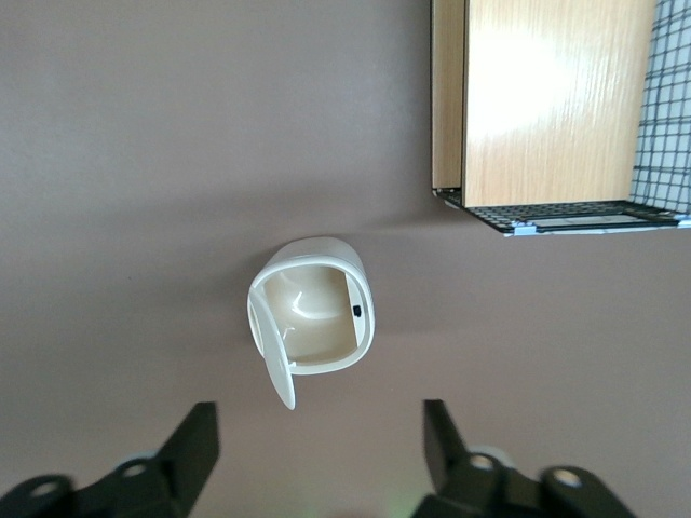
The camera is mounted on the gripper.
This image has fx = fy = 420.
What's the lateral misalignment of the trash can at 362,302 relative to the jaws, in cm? 2 centimeters to the right
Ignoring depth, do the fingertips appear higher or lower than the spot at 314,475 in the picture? Higher
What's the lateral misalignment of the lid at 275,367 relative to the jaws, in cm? 7 centimeters to the left
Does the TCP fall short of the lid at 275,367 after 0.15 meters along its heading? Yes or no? Yes
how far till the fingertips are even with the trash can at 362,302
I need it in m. 0.29 meters
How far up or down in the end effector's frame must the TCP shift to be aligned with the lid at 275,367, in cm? 9 centimeters down
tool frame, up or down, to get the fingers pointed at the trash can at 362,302 Down
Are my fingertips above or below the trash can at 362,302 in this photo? Below
